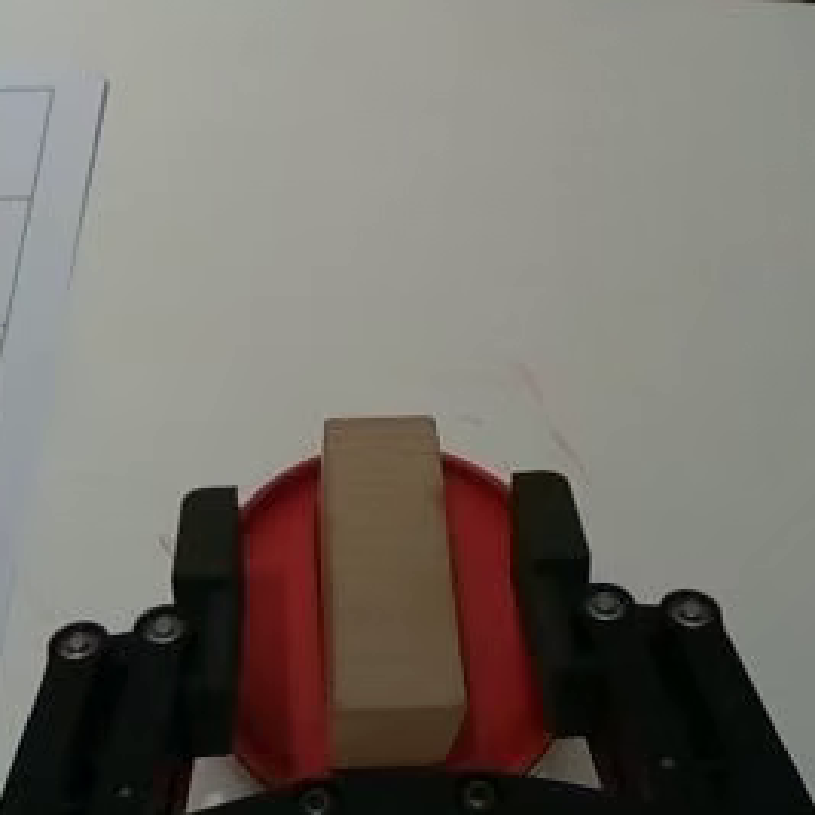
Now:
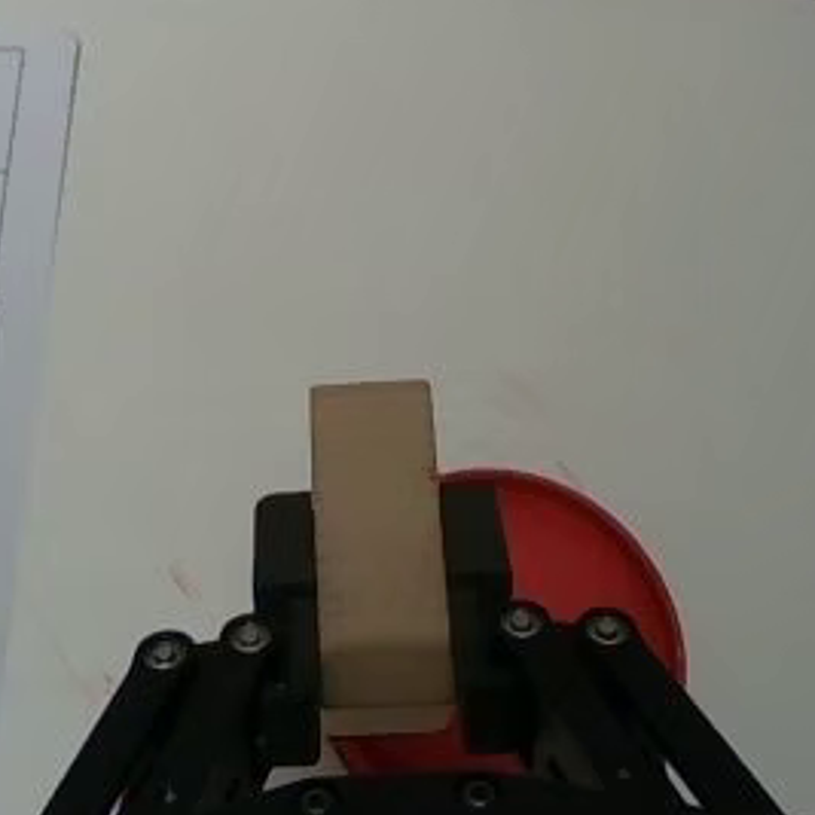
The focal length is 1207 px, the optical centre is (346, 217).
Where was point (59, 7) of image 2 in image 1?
[86, 55]
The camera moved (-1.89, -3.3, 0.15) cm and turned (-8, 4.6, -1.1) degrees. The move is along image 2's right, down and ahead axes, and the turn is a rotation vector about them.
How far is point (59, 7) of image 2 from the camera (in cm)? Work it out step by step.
In image 1: (86, 55)
Lens distortion: small
Without the rotation = (86, 55) rotated by (8, -4.6, 1.1) degrees = (-22, -133)
Parallax in y = -133 - 7 = -140 px
Pixels from centre = -133 - 217 = -350 px
Depth = (focal length * move down - pixels from centre * move ahead) / parallax = (1207 * (-3.3) - (-350) * 0.15) / (-140) = (-3983.1 - (-52.5)) / (-140) = -3930.6 / (-140) = 28.1 cm
